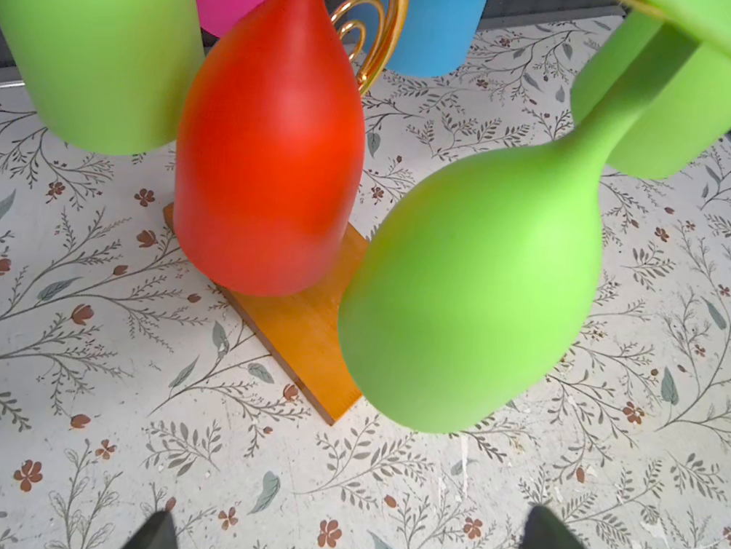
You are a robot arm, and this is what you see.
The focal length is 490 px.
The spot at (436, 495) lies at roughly 36.3 cm from the camera.
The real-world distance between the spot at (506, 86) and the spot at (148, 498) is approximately 54.5 cm.
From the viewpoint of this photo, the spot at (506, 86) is 59.6 cm away.
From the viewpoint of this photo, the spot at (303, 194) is 19.5 cm away.
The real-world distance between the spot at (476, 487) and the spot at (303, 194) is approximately 27.3 cm.
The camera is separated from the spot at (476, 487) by 37.3 cm.
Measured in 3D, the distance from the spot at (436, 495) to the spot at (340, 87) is 28.7 cm.
